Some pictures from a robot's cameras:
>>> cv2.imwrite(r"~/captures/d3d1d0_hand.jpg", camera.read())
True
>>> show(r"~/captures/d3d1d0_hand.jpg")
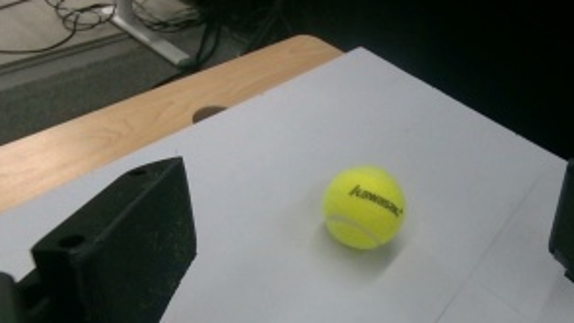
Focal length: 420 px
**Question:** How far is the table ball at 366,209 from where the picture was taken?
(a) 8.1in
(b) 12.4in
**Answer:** (b)

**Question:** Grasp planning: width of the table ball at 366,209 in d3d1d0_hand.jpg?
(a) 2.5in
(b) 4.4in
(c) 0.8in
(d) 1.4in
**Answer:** (a)

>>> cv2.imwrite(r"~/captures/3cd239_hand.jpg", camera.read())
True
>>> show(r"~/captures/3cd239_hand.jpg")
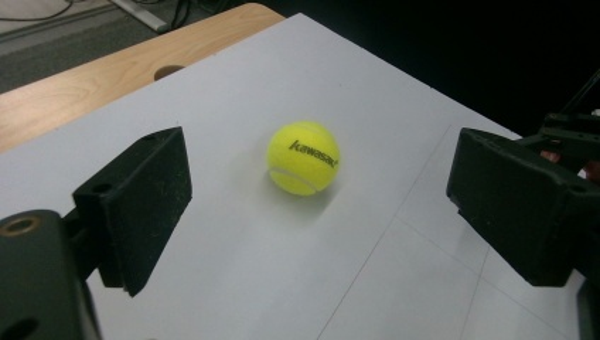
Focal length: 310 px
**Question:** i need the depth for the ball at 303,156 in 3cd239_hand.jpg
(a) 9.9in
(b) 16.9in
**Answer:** (a)

